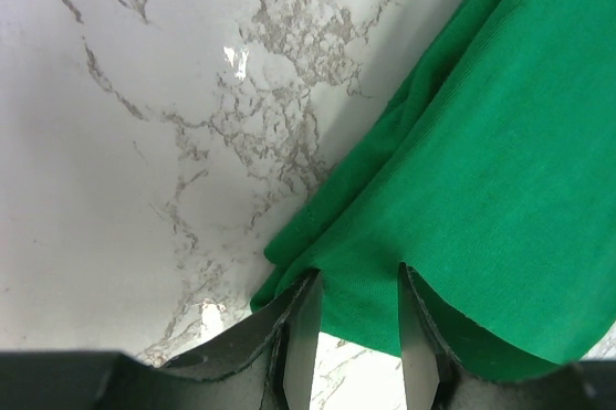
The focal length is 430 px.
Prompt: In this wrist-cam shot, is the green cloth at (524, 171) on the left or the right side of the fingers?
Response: Right.

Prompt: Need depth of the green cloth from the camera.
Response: Roughly 16.0 cm.

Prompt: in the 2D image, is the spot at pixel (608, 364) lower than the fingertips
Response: Yes.

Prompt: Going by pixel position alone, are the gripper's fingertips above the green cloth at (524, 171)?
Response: No.

